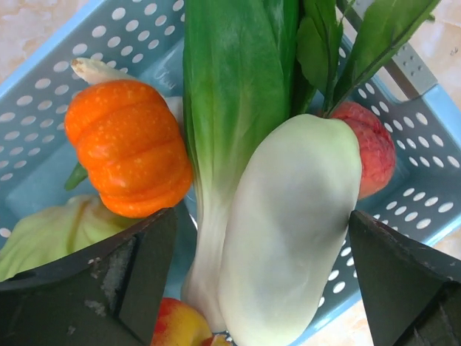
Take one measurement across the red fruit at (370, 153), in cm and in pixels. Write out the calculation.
Actual size ≈ 5.5 cm
Opposite edges: (353, 102), (382, 188)
Apparent size = √((382 - 353)² + (188 - 102)²) = 91 px
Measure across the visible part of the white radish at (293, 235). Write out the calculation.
Actual size ≈ 5.5 cm
Opposite edges: (231, 215), (339, 250)
Apparent size = √((339 - 231)² + (250 - 215)²) = 114 px
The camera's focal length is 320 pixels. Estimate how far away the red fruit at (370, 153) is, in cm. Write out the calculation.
Distance from the camera = focal length × actual size / apparent size = 320 × 5.5 / 91 = 19.3 cm
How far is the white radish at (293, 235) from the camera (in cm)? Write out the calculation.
Distance from the camera = focal length × actual size / apparent size = 320 × 5.5 / 114 = 15.4 cm
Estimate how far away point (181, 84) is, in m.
0.244
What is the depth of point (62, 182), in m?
0.256
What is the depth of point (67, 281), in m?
0.069
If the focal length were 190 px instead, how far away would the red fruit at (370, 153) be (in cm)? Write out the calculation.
Distance from the camera = focal length × actual size / apparent size = 190 × 5.5 / 91 = 11.5 cm
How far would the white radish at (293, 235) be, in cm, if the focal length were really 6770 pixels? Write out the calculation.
Distance from the camera = focal length × actual size / apparent size = 6770 × 5.5 / 114 = 326.6 cm
